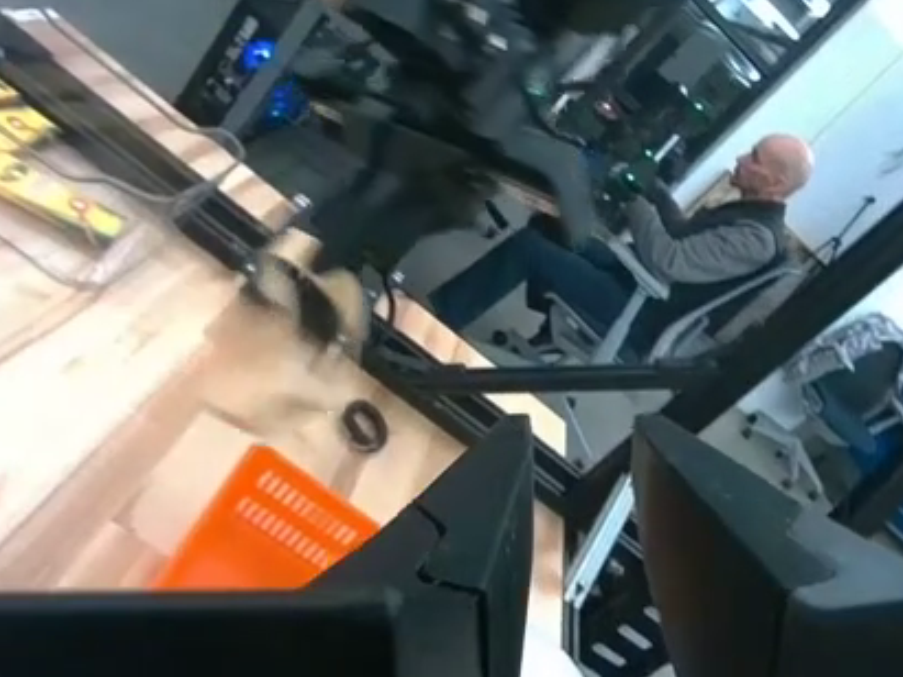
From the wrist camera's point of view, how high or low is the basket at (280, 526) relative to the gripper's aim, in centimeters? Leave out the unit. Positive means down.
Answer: +24.3
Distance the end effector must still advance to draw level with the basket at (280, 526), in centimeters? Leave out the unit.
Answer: 31.2
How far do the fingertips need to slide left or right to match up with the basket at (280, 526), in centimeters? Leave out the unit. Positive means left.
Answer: +17.9
